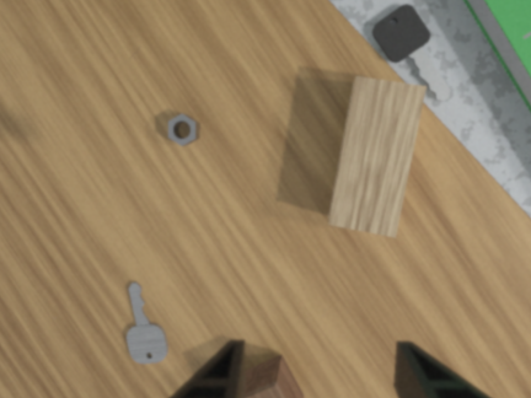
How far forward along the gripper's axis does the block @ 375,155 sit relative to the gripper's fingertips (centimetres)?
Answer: 11 centimetres
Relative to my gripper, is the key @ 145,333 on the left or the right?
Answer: Left
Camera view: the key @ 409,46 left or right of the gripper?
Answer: Right
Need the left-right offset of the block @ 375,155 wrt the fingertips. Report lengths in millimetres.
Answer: Right by 39 millimetres
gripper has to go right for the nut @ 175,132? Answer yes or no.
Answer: No
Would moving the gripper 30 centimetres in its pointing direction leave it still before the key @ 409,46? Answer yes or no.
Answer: No
